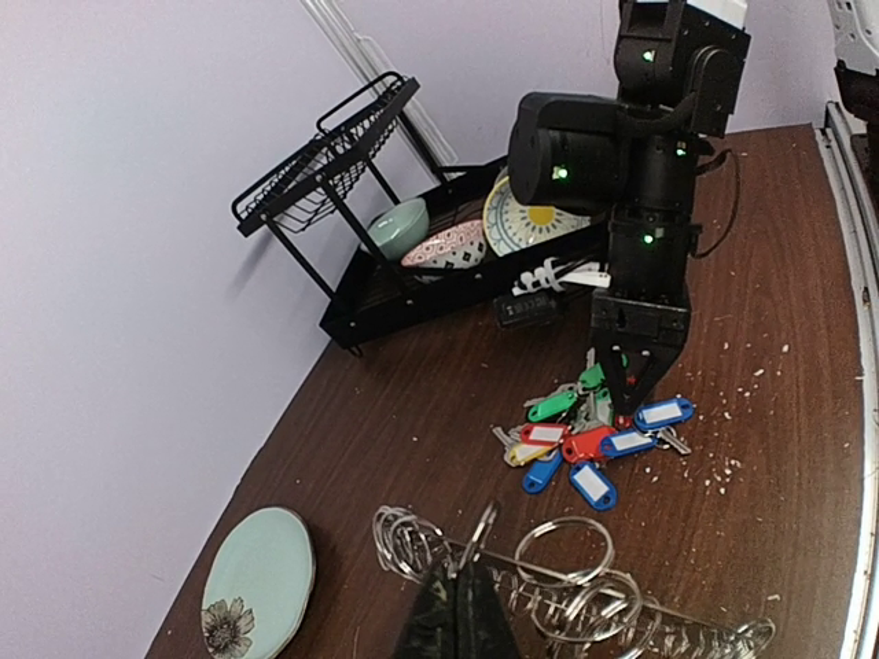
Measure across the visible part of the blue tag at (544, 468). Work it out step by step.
Actual span ≈ 4.1 cm
Opposite edges: (529, 492), (556, 450)
Span in pixels = sqrt((556 - 529)^2 + (492 - 450)^2) = 50 px
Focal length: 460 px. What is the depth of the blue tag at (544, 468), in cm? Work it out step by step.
Depth = focal length * actual span / span in pixels = 460 * 4.1 / 50 = 37.7 cm
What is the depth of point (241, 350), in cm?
62.6
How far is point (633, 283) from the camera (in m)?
0.286
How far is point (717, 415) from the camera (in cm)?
31.3
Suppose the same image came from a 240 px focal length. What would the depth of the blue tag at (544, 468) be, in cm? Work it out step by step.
Depth = focal length * actual span / span in pixels = 240 * 4.1 / 50 = 19.7 cm
